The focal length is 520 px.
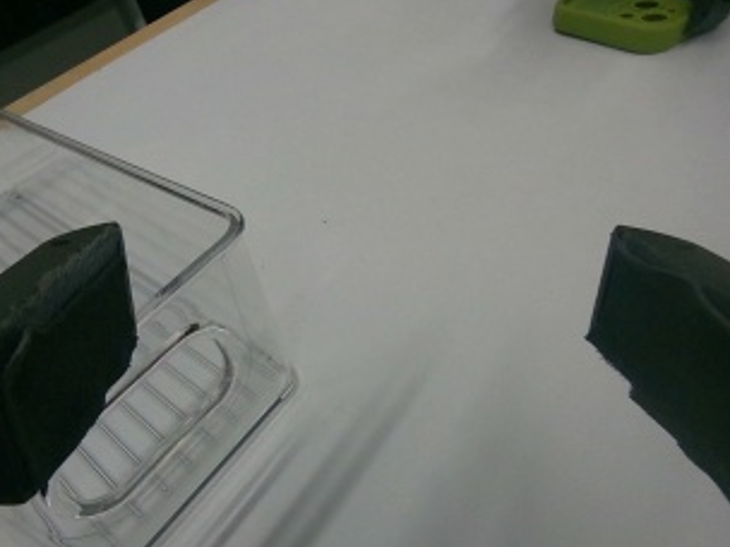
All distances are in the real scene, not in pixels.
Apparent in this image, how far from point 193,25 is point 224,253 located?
0.427 meters

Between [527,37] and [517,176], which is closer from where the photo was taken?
[517,176]

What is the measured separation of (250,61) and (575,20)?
0.223 metres

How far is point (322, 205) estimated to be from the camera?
0.252m

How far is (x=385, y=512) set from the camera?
14.9 cm

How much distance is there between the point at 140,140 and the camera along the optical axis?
0.328m

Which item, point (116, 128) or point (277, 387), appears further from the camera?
point (116, 128)

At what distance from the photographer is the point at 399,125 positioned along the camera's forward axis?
29.0cm

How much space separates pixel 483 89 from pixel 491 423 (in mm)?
208

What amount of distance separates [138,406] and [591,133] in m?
0.237

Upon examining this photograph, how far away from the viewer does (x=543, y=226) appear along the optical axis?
21.9cm

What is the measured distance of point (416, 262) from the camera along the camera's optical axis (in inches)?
8.48

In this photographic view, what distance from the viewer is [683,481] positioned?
14.5 centimetres

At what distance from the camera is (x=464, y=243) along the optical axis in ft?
0.720

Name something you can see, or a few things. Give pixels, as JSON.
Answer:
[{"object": "clear plastic tray", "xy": [214, 238]}]

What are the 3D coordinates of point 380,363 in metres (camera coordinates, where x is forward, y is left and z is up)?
(0.184, -0.005, -0.032)

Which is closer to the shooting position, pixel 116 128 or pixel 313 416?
pixel 313 416

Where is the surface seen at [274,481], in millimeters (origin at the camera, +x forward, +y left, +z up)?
(159, 28, -64)
